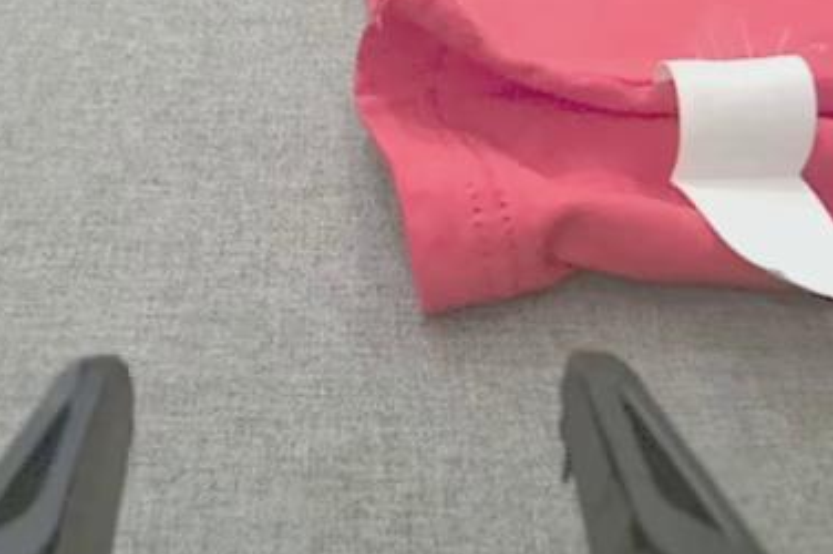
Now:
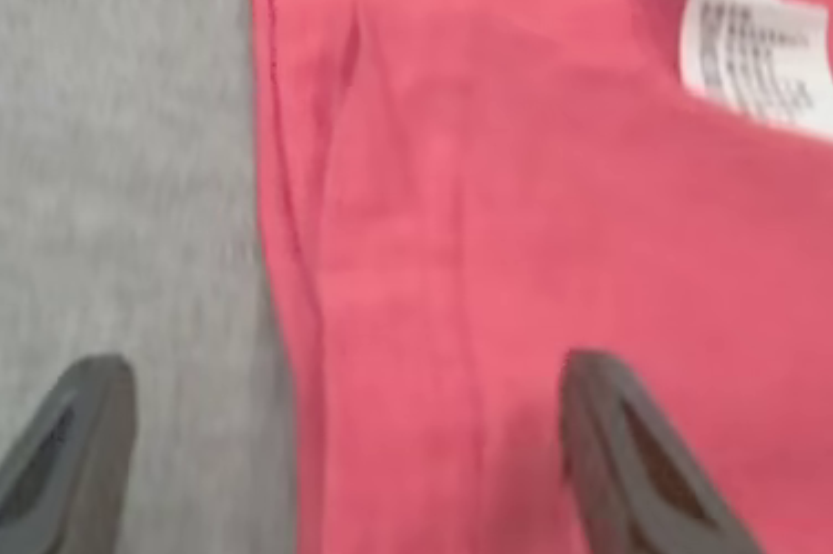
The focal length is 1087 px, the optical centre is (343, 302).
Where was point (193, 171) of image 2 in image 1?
[201, 376]
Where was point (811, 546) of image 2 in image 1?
out of view
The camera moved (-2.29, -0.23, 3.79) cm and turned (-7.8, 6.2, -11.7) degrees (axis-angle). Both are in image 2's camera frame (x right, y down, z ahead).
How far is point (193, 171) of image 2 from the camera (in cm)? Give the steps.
Match in image 1: (201, 376)
Lens distortion: small
With the camera's turn undone = (201, 376) rotated by (7.8, -6.2, 11.7) degrees = (82, 185)
Parallax in x = 82 - 193 = -111 px
Pixels from centre = 82 - 343 = -261 px
Depth = (focal length × move right - pixels from centre × move ahead) / parallax = (1087 × (-2.29) - (-261) × 3.79) / (-111) = (-2489.23 - (-989.19)) / (-111) = -1500.04 / (-111) = 13.5 cm
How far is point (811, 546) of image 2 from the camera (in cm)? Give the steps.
Match in image 1: out of view, so can't triangulate
Depth ≈ 11.7 cm
